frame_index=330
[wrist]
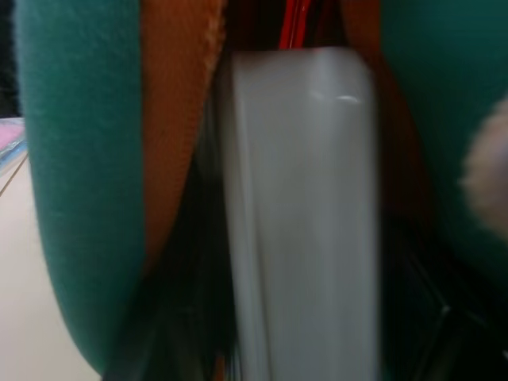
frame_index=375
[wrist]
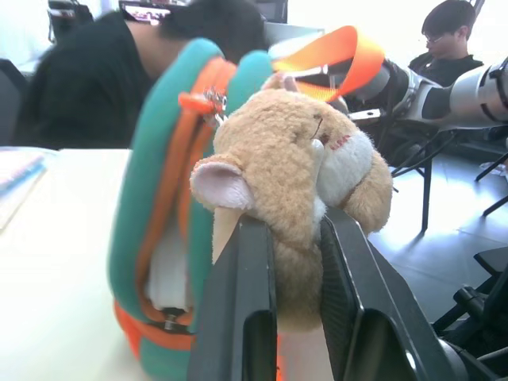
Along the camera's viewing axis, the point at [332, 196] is 94 millimeters out.
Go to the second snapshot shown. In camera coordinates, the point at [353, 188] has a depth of 99 millimeters.
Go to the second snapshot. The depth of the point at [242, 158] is 85 millimeters.
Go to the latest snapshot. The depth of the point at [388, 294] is 61 millimeters.
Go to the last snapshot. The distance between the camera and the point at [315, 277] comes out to 77 millimeters.
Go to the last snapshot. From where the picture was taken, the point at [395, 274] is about 65 millimeters away.
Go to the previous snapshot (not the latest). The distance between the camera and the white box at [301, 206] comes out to 56 millimeters.
